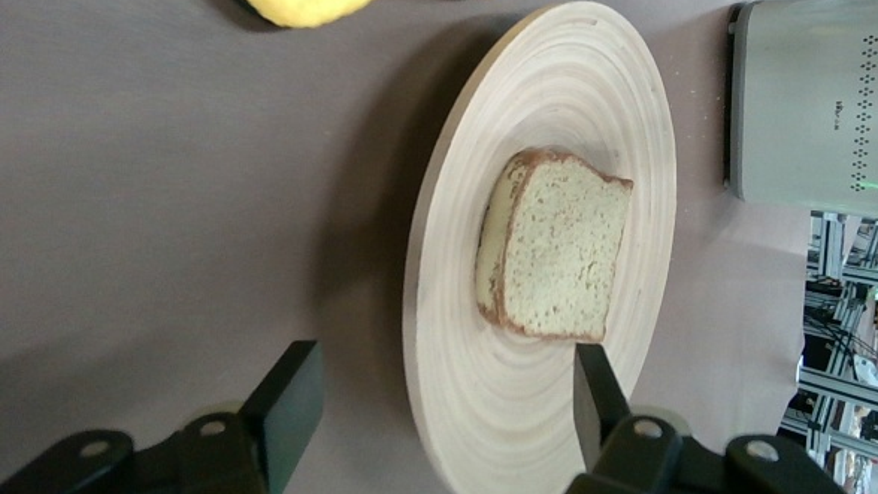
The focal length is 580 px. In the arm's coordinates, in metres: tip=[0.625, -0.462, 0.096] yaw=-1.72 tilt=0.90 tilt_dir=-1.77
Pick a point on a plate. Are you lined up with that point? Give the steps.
Plate: at (569, 81)
Going straight down, the gripper lands at: (250, 309)
Error right in the picture ≈ 0.199 m
Error up in the picture ≈ 0.090 m
Picture right, in the arm's axes = (cos(yaw), sin(yaw)) = (cos(-1.72), sin(-1.72)) = (-0.149, -0.989)
Picture up, in the arm's axes = (-sin(yaw), cos(yaw)) = (0.989, -0.149)
Move = error right * picture right + error up * picture up = 0.199 * (-0.149, -0.989) + 0.090 * (0.989, -0.149) = (0.059, -0.210) m
New position = tip + move = (0.625, -0.462) + (0.059, -0.210) = (0.684, -0.672) m
Length of the move = sqrt(0.059^2 + (-0.210)^2) = 0.218 m
Lined up (within 0.02 m)? 0.218 >= 0.02, so no
